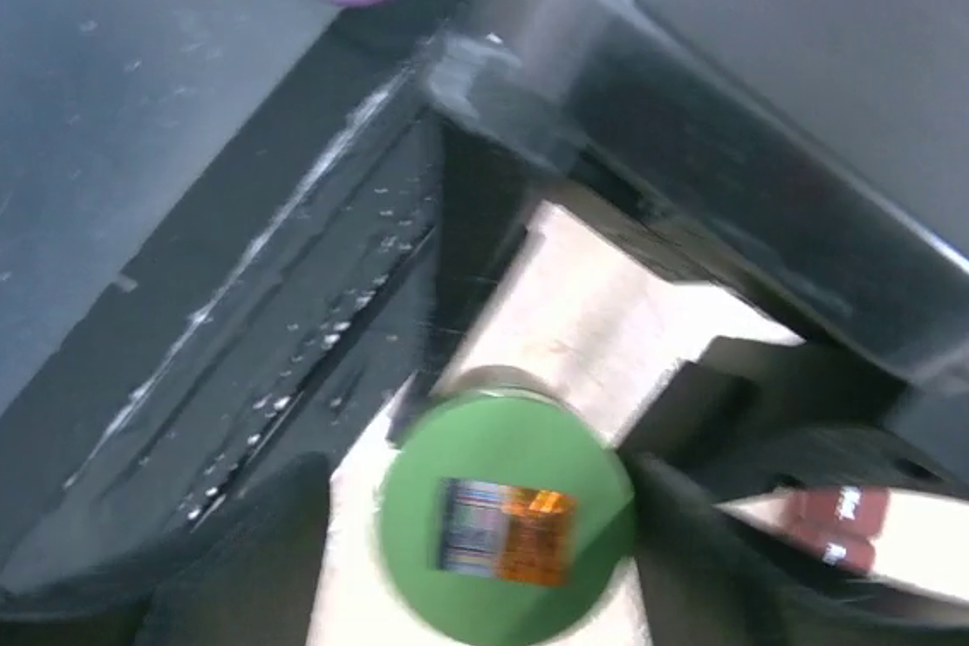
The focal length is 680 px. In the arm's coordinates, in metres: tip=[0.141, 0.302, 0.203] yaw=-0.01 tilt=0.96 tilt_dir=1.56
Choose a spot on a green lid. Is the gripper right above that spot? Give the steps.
Green lid: pixel (457, 525)
Where the gripper would land: (477, 467)
Offset right in the image ≈ -0.003 m
Offset up in the image ≈ -0.010 m
Image right, in the arm's axes = (cos(yaw), sin(yaw)) = (cos(-0.01), sin(-0.01)) = (1.000, -0.010)
Image up, in the arm's axes = (-sin(yaw), cos(yaw)) = (0.010, 1.000)
Move = offset right × image right + offset up × image up = -0.003 × (1.000, -0.010) + (-0.010) × (0.010, 1.000) = (-0.003, -0.010) m
Goal = tip + move = (0.141, 0.302) + (-0.003, -0.010) = (0.138, 0.292) m
Distance to move = √((-0.003)² + (-0.010)²) = 0.010 m
Lined up (within 0.02 m)? 0.010 < 0.02, so yes
